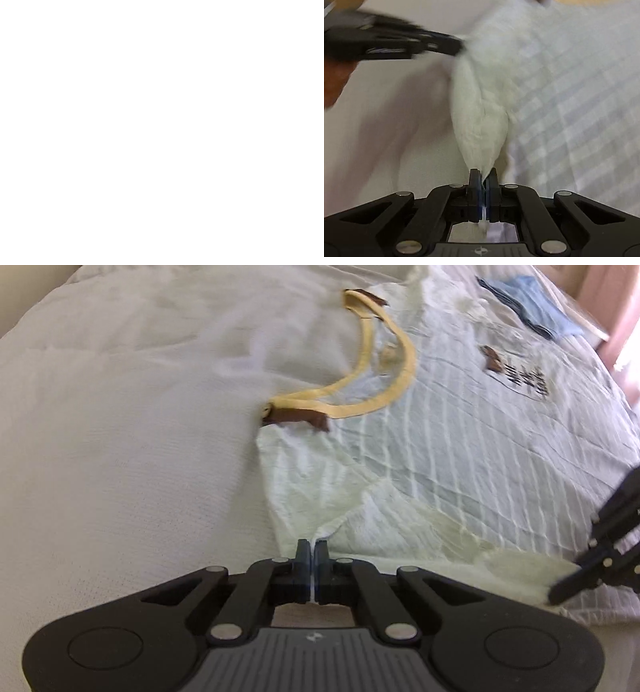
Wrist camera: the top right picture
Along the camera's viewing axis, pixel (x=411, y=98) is 26.3 cm out.
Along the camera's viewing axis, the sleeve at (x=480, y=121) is 15.0 cm out.
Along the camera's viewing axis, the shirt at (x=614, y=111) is 13.2 cm out.
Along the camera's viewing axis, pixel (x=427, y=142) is 21.7 cm out.
